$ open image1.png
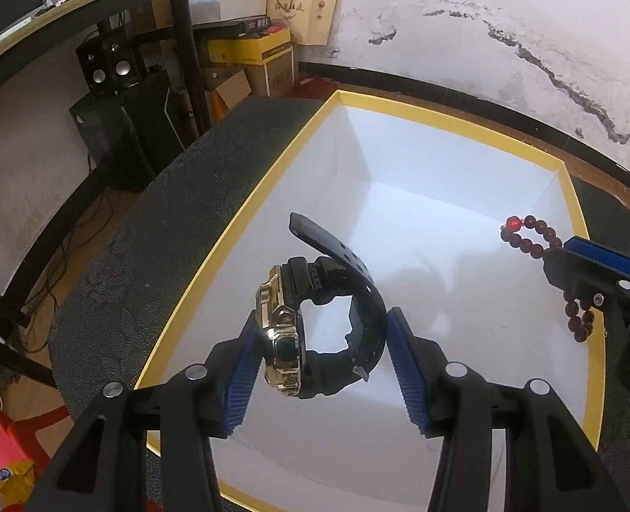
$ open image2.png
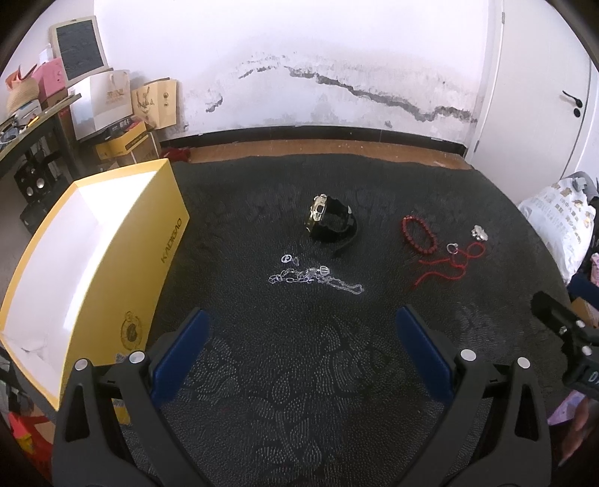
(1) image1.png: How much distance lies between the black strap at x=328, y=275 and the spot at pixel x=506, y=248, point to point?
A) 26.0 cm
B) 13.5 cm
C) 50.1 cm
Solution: A
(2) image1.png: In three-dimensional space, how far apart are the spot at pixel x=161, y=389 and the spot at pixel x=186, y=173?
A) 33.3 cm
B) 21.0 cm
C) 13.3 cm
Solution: A
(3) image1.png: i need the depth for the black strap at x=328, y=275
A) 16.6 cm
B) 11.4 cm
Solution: B
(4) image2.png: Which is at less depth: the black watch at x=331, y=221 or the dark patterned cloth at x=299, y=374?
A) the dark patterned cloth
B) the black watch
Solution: A
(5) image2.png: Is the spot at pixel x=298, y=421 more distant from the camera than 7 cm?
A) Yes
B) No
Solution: A
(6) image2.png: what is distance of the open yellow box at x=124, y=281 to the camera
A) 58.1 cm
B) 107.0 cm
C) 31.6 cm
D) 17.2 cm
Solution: D
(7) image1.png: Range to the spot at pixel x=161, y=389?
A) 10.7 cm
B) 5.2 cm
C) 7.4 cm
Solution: C
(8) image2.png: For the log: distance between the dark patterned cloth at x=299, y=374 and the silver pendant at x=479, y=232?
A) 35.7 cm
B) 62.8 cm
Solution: A
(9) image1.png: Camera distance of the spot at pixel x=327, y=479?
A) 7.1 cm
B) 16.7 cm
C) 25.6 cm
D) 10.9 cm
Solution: B
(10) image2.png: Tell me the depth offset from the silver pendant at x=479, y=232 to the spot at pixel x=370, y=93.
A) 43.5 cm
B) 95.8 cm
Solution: B
